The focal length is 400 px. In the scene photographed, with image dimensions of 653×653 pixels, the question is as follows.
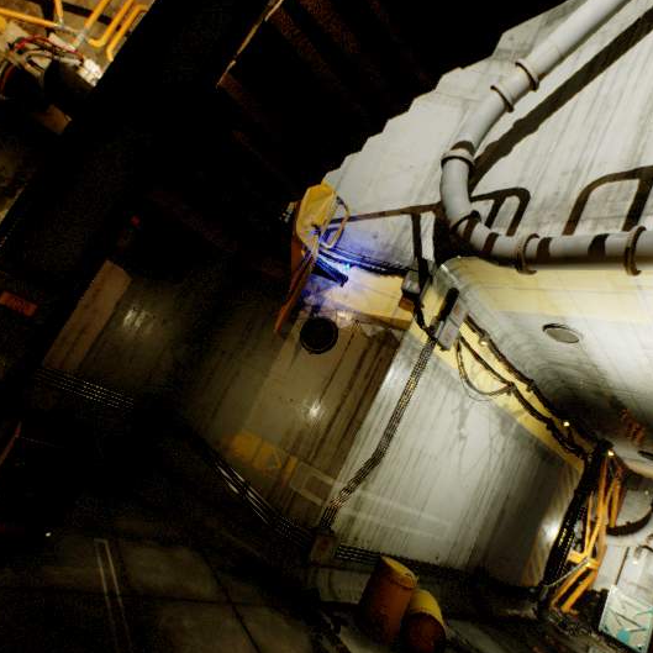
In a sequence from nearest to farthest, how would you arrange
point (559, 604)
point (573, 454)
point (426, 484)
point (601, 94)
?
point (601, 94) → point (426, 484) → point (573, 454) → point (559, 604)

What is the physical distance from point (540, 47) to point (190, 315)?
855cm

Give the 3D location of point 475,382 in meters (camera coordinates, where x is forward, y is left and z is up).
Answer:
(9.71, -3.76, -1.41)

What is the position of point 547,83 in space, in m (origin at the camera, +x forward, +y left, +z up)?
(8.61, -4.75, 5.19)

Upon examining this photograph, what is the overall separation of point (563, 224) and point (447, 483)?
6.44 m

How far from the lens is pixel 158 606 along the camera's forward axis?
4.93 m

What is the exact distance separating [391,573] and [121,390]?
6461 millimetres

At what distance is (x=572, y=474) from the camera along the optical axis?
45.7 feet

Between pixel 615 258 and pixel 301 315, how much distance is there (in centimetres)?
572

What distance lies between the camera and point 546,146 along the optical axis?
7726mm

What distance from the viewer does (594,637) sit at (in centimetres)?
1438

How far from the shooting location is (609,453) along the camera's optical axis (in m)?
15.3

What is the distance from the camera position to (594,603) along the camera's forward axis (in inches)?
655

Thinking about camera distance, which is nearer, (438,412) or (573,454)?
(438,412)

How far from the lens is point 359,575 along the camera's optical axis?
8133 millimetres

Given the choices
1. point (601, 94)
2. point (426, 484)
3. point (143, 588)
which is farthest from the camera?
point (426, 484)

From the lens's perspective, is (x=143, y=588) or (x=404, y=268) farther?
(x=404, y=268)

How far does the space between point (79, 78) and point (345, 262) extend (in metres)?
5.31

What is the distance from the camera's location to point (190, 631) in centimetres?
474

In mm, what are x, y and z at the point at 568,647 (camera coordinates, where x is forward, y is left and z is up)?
(11499, -7578, -10044)

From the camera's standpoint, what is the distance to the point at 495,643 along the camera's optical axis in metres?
9.00

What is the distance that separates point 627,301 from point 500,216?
269 centimetres

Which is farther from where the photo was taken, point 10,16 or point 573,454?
point 573,454
